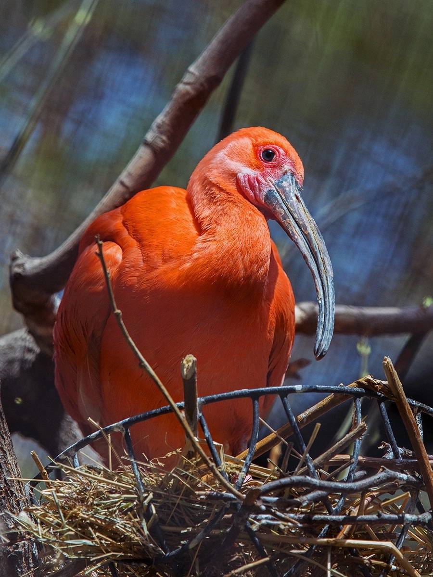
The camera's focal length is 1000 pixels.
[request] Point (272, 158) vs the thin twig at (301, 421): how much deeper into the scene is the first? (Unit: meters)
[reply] ~0.259 metres
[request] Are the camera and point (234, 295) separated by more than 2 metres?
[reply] No
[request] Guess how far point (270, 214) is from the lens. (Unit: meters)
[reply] ~1.064 metres
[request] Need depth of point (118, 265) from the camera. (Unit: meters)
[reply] ~1.004 metres
